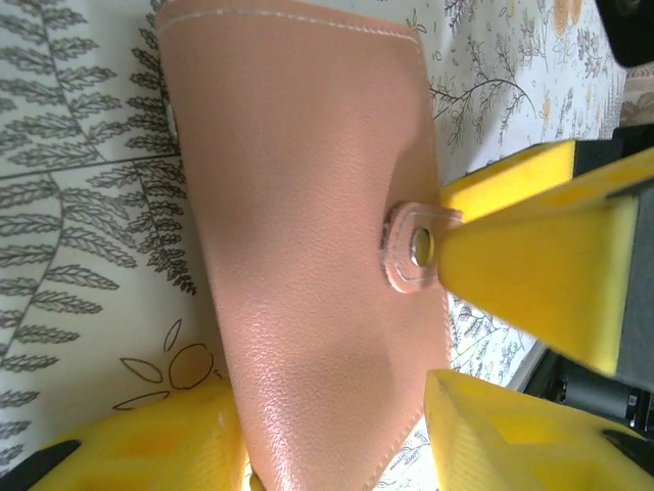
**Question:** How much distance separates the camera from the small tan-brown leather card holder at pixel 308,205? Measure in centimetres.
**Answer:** ~7.5 centimetres

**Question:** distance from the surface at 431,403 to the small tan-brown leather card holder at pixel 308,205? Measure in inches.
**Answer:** ~2.0 inches

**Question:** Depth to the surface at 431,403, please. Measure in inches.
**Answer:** ~3.4 inches

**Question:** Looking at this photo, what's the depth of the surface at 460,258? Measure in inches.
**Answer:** ~3.7 inches

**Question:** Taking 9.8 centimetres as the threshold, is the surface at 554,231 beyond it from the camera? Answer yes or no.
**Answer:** No

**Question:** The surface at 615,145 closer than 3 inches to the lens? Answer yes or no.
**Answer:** No

